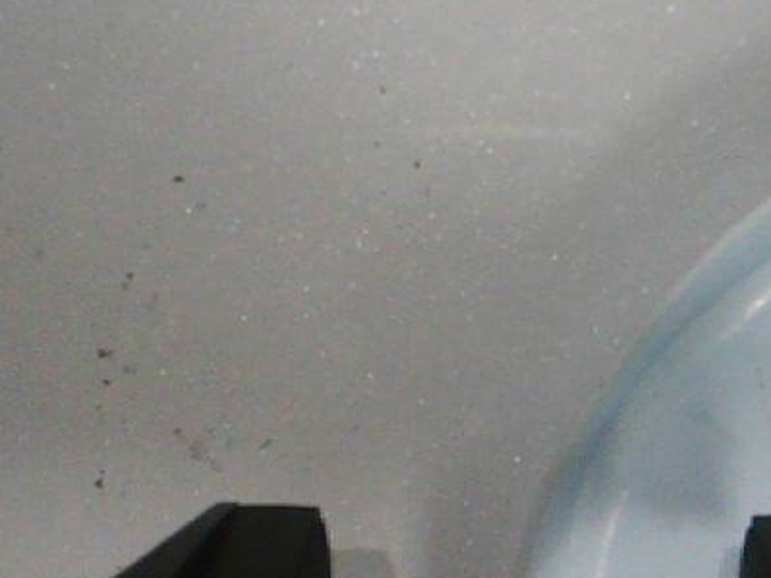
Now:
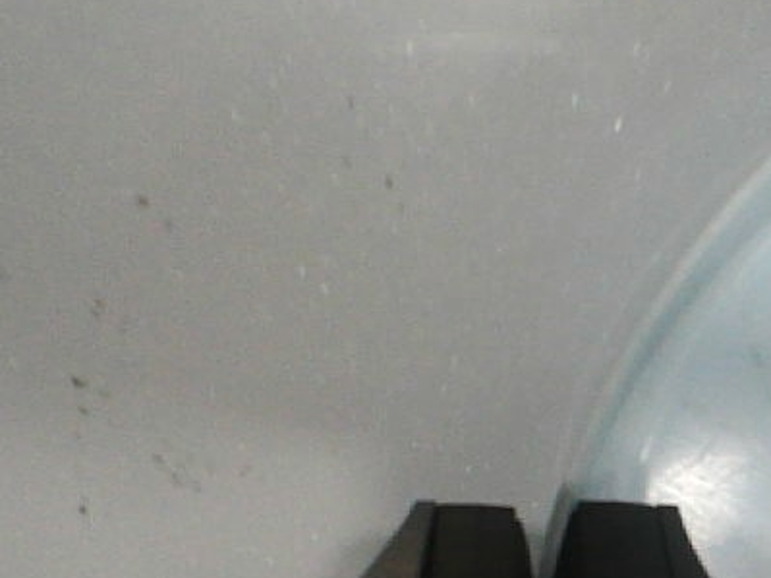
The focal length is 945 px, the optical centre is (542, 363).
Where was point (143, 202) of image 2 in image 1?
[178, 176]
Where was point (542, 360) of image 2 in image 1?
[560, 340]
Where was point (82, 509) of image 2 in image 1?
[98, 482]
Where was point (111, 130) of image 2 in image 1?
[151, 106]
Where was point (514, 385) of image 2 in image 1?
[533, 365]
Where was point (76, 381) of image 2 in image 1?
[102, 352]
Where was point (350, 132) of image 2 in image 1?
[381, 112]
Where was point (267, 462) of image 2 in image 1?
[286, 439]
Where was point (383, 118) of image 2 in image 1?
[413, 99]
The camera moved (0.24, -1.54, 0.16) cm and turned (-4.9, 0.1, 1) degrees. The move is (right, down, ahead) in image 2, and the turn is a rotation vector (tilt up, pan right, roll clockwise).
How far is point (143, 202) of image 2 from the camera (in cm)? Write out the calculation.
Same point in image 1: (178, 176)
Lens distortion: small
With the camera's turn undone = (178, 176) rotated by (4.9, -0.1, -1) degrees = (165, 97)
Parallax in y = 97 - 202 = -105 px
Pixels from centre = 97 - 363 = -266 px
Depth = (focal length * move down - pixels from centre * move ahead) / parallax = (945 * (-1.54) - (-266) * 0.16) / (-105) = (-1455.3 - (-42.56)) / (-105) = -1412.74 / (-105) = 13.5 cm
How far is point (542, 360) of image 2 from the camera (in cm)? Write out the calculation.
Same point in image 1: (560, 340)
Lens distortion: small
With the camera's turn undone = (560, 340) rotated by (4.9, -0.1, -1) degrees = (557, 258)
Parallax in y = 258 - 360 = -102 px
Pixels from centre = 258 - 363 = -105 px
Depth = (focal length * move down - pixels from centre * move ahead) / parallax = (945 * (-1.54) - (-105) * 0.16) / (-102) = (-1455.3 - (-16.8)) / (-102) = -1438.5 / (-102) = 14.1 cm
